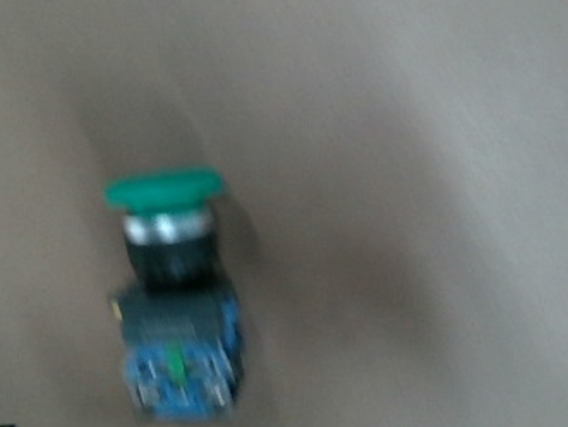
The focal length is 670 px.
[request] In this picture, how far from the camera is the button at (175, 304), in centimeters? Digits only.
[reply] 20.5
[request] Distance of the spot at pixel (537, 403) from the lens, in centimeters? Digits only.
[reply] 22.8
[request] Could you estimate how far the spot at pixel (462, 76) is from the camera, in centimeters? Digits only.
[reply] 21.8
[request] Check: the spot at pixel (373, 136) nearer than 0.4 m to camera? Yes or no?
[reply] yes
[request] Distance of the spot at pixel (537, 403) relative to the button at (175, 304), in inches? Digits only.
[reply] 5.0
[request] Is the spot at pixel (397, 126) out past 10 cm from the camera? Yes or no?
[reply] yes
